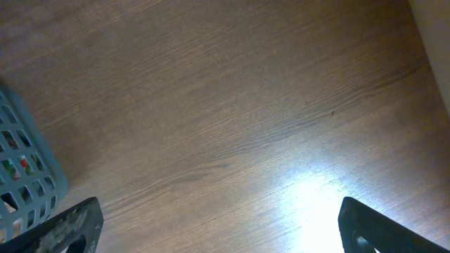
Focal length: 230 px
- What is the remaining forward travel for the fingers to reach the large dark grey plastic basket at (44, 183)? [centimeters]
- Around 17.0 centimeters
- The gripper must shift which way to line up with the large dark grey plastic basket, left or right?
- Left
